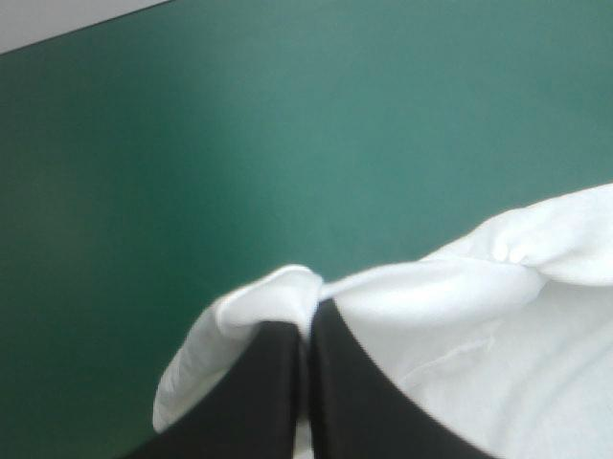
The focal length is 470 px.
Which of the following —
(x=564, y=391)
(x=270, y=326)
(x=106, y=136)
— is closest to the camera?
(x=270, y=326)

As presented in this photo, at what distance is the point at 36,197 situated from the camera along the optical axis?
0.334 meters

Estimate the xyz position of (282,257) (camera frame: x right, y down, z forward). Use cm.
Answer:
(-1.3, 3.4, 30.9)

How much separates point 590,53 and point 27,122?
0.417 metres

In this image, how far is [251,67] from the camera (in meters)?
0.361

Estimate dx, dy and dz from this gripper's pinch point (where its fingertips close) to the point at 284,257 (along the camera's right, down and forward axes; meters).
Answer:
(-0.013, 0.002, 0.189)

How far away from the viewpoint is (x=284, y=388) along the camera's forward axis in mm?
77

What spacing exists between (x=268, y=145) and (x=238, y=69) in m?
0.070

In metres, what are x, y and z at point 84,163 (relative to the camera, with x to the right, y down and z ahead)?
(-0.156, -0.030, 0.341)

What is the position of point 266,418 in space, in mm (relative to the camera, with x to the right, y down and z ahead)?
(-5, 30, 68)

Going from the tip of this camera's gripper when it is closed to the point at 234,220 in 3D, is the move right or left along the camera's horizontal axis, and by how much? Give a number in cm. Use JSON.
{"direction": "left", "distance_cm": 4.8}

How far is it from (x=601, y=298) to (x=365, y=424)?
0.262m

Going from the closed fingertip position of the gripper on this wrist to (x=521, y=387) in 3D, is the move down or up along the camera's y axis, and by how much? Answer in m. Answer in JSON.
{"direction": "down", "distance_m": 0.068}

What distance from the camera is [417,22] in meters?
0.366

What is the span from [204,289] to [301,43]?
199 mm

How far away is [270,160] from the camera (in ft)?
1.095

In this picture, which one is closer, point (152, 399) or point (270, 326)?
point (270, 326)

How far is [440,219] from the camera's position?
0.312 meters

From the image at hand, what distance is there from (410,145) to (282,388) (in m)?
0.276

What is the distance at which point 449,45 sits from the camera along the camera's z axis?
1.172ft

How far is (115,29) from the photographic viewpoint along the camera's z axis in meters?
0.381

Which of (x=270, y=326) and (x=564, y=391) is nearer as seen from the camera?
(x=270, y=326)

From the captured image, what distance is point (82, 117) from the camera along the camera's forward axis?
1.164 feet

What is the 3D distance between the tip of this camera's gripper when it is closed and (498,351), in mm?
189

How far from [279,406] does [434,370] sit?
21.6 cm

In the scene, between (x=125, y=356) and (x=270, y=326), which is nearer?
(x=270, y=326)

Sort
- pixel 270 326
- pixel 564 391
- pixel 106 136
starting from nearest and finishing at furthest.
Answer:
pixel 270 326, pixel 564 391, pixel 106 136
